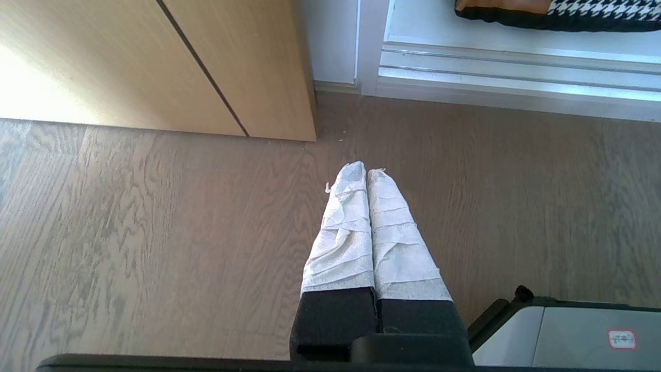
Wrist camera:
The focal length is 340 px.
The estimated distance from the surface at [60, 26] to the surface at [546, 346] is 79.1 centimetres.
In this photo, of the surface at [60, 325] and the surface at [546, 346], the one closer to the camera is the surface at [546, 346].
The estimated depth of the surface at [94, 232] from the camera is 75.6 centimetres.
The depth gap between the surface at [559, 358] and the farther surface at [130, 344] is 25.9 centimetres.
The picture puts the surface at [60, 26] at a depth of 46.7 centimetres.
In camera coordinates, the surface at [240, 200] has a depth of 77.1 centimetres.
